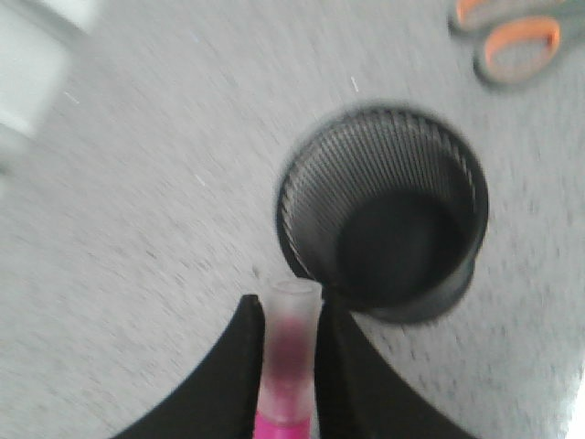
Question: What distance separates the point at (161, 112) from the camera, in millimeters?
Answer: 384 mm

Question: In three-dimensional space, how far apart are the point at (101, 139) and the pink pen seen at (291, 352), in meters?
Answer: 0.340 m

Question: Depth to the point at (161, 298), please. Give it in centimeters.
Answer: 32.5 cm

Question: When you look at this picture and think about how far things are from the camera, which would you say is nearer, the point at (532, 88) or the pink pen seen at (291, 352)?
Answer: the pink pen seen at (291, 352)

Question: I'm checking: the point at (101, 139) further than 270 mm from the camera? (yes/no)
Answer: yes

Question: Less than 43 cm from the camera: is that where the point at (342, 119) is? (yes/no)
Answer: yes

